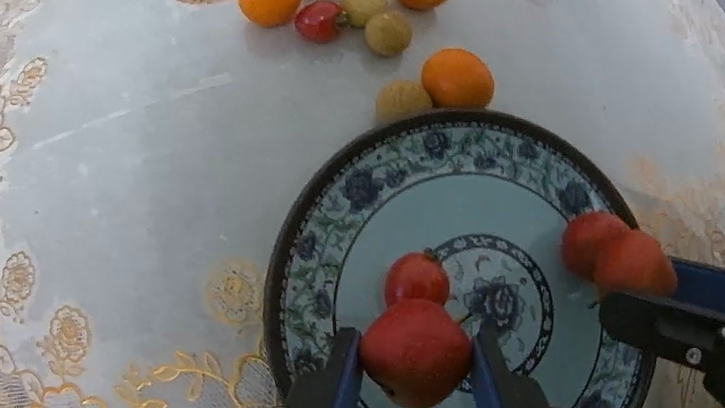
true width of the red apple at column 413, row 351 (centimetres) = 2.9
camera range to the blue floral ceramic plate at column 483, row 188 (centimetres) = 18.3
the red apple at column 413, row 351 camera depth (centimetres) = 10.5
